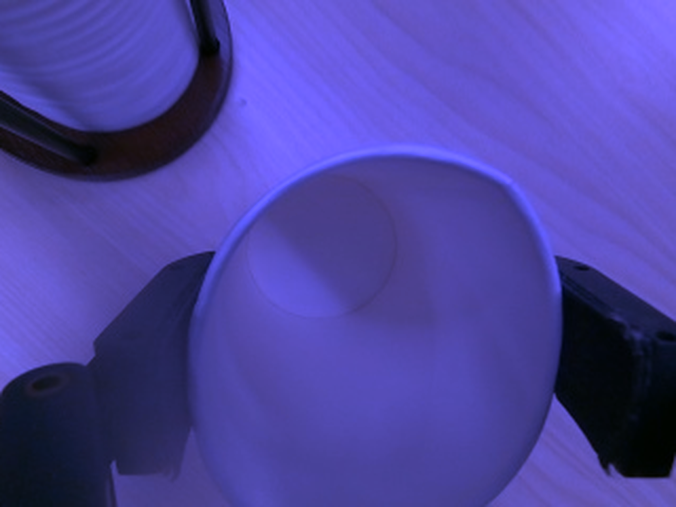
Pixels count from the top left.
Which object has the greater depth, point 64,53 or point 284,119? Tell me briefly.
That would be point 284,119.

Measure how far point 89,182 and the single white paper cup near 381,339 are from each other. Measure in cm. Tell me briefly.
That's roughly 13.3 centimeters.

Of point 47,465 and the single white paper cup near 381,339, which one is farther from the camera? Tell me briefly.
The single white paper cup near 381,339 is deeper.

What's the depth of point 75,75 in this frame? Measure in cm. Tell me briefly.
Around 12.4 centimeters.

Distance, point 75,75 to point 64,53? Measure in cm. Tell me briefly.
Around 1.1 centimeters, point to point.

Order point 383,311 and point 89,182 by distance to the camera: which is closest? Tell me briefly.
Point 383,311.

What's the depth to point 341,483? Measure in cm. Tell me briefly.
Around 8.6 centimeters.

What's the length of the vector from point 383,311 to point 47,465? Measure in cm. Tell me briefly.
The distance is about 11.7 centimeters.

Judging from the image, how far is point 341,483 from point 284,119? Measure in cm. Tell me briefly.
Roughly 15.0 centimeters.

